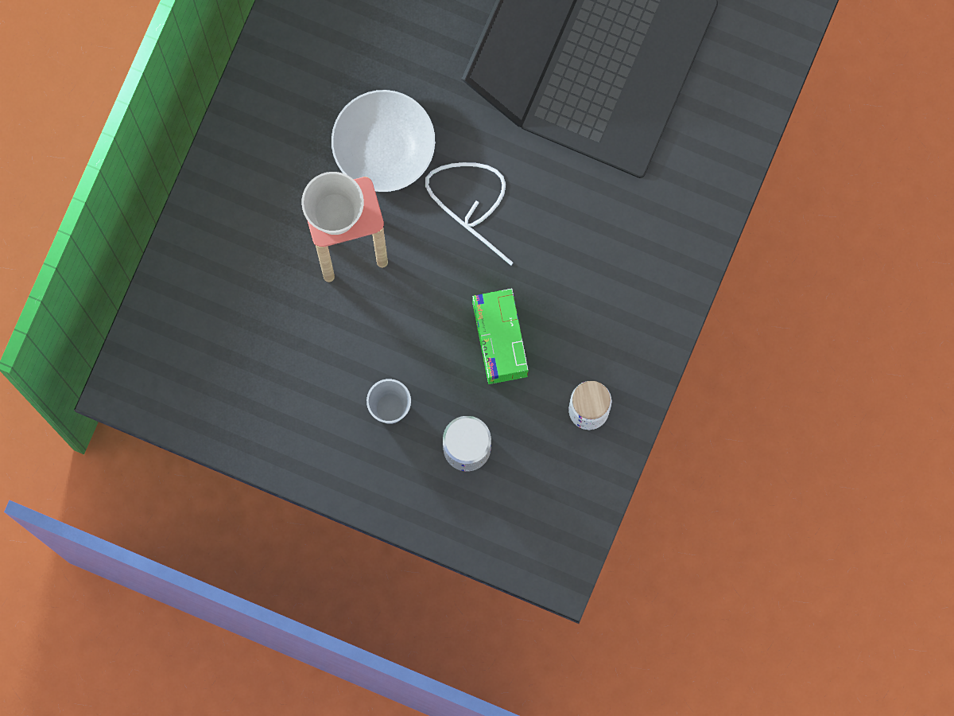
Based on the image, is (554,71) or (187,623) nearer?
(554,71)

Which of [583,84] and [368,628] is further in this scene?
[368,628]

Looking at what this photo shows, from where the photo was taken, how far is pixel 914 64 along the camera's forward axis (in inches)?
250.74

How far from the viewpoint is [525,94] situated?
5.58 meters

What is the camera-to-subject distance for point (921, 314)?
20.680 feet

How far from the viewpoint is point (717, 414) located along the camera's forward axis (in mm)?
6277

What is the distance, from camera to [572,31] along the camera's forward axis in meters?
5.62

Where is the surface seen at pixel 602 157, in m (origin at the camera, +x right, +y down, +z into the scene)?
(0.197, -0.315, 5.590)

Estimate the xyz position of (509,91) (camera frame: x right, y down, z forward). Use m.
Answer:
(0.050, -0.416, 5.541)

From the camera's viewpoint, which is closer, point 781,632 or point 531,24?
point 531,24

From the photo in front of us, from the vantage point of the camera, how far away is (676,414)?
6277 mm

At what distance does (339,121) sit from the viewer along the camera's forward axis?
18.249 ft

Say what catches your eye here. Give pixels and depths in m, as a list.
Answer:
- jar (590, 405): 5.418 m
- cup (389, 401): 5.542 m

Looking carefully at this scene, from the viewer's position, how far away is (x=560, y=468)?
5.53m

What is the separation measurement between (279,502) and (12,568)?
0.48m

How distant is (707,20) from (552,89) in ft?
0.88

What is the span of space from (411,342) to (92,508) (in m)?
0.94

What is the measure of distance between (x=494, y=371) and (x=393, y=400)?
0.18 meters
